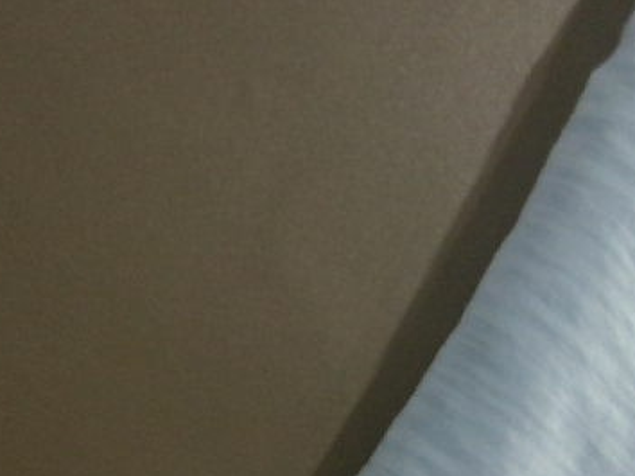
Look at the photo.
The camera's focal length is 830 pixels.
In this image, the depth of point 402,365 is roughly 16.6 centimetres.
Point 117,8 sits 14.4 centimetres from the camera.
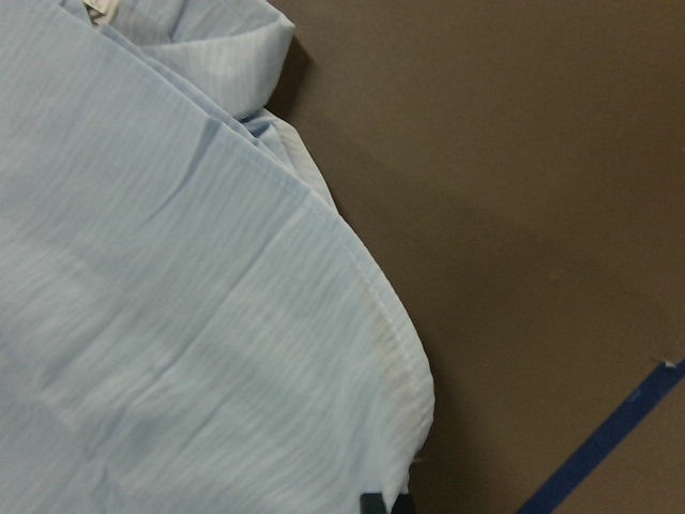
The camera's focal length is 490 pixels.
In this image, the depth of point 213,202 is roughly 24.2 centimetres.
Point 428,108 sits 23.2 centimetres from the camera.
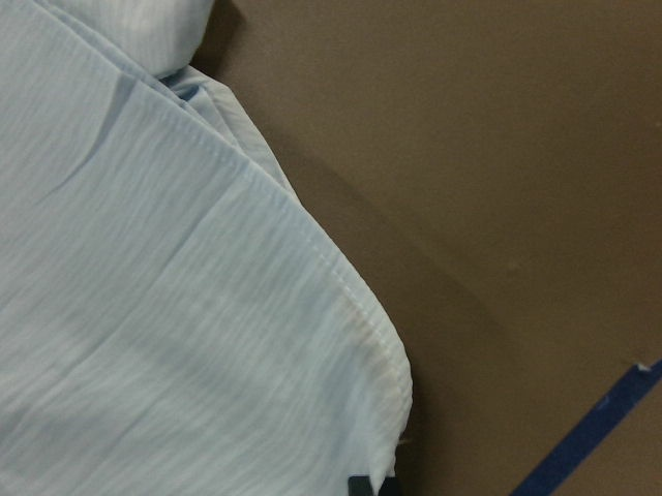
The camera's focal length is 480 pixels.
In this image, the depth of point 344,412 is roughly 15.9 centimetres.
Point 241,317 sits 18.6 centimetres from the camera.
